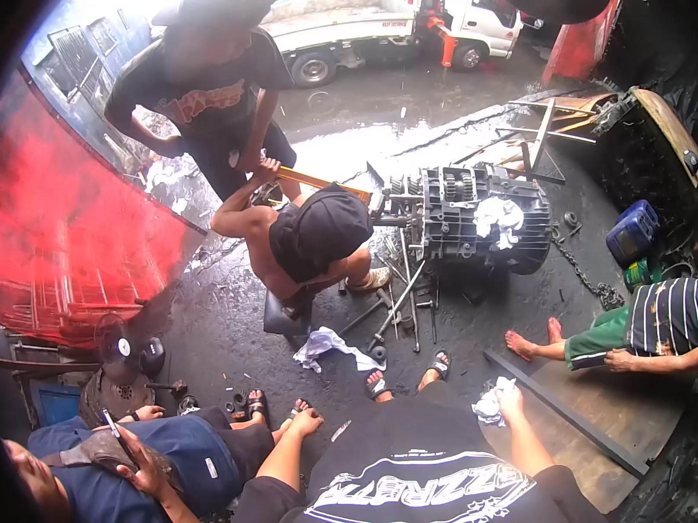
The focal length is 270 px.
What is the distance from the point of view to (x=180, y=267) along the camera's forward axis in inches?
76.88

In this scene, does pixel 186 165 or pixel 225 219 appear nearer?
pixel 225 219

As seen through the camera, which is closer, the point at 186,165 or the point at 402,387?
the point at 402,387

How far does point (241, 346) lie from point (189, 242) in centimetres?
94.6

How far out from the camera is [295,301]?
123.2 cm

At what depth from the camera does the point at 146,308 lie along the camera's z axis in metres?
1.58

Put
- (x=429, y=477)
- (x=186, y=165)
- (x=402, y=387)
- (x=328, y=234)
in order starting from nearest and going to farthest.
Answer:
(x=429, y=477)
(x=328, y=234)
(x=402, y=387)
(x=186, y=165)

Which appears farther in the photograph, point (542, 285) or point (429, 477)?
point (542, 285)

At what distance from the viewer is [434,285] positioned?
1486mm

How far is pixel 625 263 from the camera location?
4.270 ft

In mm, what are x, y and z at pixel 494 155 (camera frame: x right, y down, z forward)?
(1092, -823, 1706)

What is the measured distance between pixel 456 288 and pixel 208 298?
1.57m

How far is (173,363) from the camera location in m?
1.49

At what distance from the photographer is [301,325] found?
131.3 cm

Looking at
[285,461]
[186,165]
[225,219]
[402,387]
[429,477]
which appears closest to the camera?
[429,477]

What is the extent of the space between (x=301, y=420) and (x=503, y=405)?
51.8cm

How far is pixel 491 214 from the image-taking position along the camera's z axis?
1.12m

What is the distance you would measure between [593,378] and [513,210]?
3.408 ft

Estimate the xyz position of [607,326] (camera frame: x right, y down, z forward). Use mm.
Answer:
(1110, 281, 720)

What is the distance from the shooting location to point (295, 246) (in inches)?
29.26

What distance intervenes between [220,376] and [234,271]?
690mm

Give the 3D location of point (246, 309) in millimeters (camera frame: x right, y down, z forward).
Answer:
(-637, 295, 1559)

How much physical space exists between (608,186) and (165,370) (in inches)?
151.48
